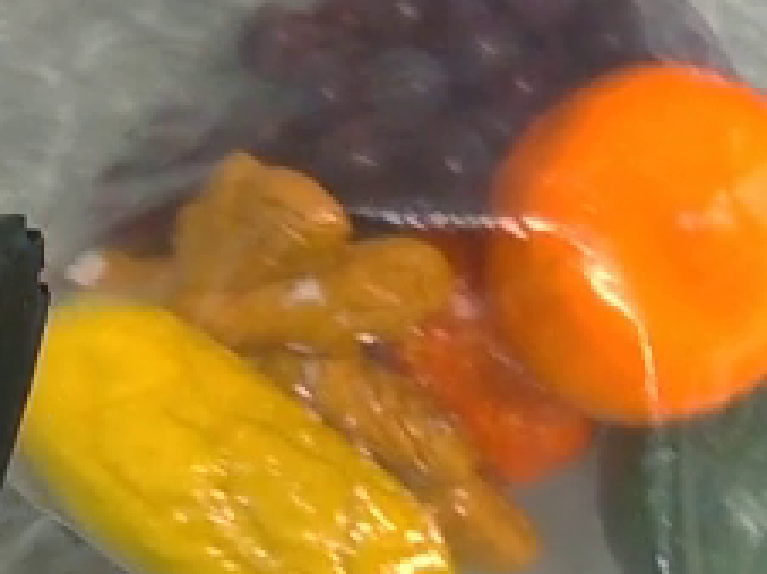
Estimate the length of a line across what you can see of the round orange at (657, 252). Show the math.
Physical size ≈ 8.0 cm
Opposite edges: (640, 421), (677, 66)
Size in pixels = √((677 − 640)² + (421 − 66)²) = 357 px
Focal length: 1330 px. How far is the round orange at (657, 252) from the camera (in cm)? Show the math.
Depth = focal length × physical size / size in pixels = 1330 × 8.0 / 357 = 29.8 cm
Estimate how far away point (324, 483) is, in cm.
28.9
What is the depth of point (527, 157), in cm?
29.6
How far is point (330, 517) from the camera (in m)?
0.286
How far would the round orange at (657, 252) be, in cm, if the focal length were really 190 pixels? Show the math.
Depth = focal length × physical size / size in pixels = 190 × 8.0 / 357 = 4.3 cm
